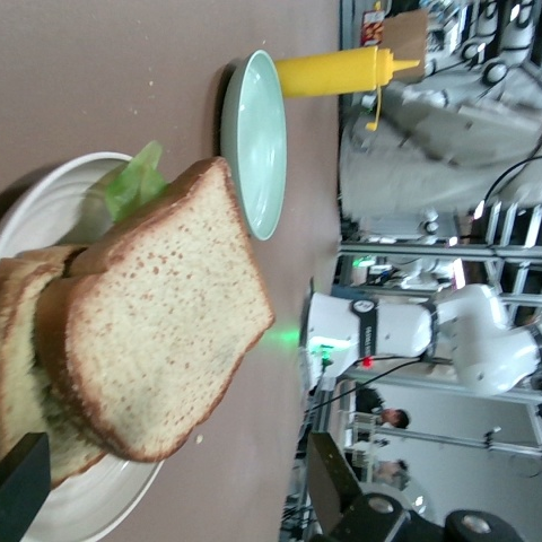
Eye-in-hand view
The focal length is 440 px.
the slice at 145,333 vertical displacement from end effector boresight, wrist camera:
up: 33 millimetres
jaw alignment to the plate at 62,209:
left: 61 millimetres, up: 90 millimetres
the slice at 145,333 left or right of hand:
left
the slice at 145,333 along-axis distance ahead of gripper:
39 millimetres
